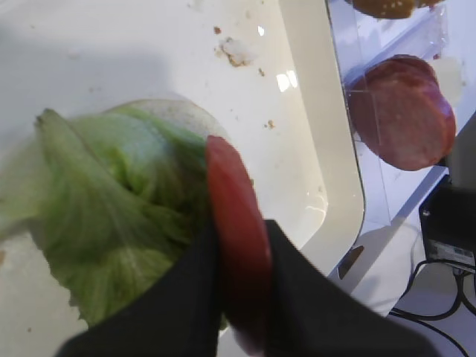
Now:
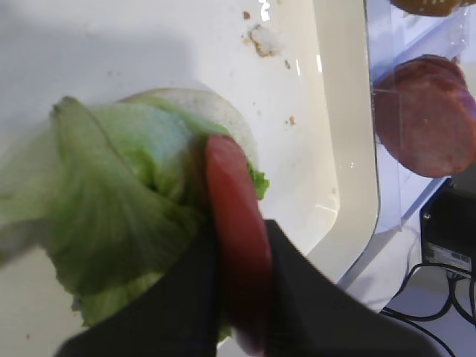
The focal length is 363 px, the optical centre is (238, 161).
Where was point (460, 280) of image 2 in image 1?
[466, 275]
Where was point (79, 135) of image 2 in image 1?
[60, 142]
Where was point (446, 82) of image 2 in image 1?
[413, 78]
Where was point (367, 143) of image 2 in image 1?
[346, 141]
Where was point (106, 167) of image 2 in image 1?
[87, 169]
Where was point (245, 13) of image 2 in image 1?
[215, 28]
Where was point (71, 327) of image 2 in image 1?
[70, 324]
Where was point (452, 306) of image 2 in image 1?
[462, 303]
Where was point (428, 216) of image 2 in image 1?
[427, 213]
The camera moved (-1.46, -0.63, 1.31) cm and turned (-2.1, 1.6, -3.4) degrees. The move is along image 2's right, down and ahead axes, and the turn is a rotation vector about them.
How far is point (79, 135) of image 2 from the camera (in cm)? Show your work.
In image 1: (60, 142)
Lens distortion: small
With the camera's turn undone = (60, 142) rotated by (2.1, -1.6, 3.4) degrees = (49, 117)
Disparity in x = 49 − 79 = -30 px
Pixels from centre = 49 − 238 = -189 px
Depth = (focal length × move right − pixels from centre × move ahead) ÷ disparity = (363 × (-1.46) − (-189) × 1.31) ÷ (-30) = (-529.98 − (-247.59)) ÷ (-30) = -282.39 ÷ (-30) = 9.4 cm
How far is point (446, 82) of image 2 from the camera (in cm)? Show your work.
In image 1: (413, 78)
Lens distortion: small
With the camera's turn undone = (413, 78) rotated by (2.1, -1.6, 3.4) degrees = (407, 75)
Disparity in x = 407 − 446 = -39 px
Pixels from centre = 407 − 238 = 169 px
Depth = (focal length × move right − pixels from centre × move ahead) ÷ disparity = (363 × (-1.46) − 169 × 1.31) ÷ (-39) = (-529.98 − 221.39) ÷ (-39) = -751.37 ÷ (-39) = 19.3 cm
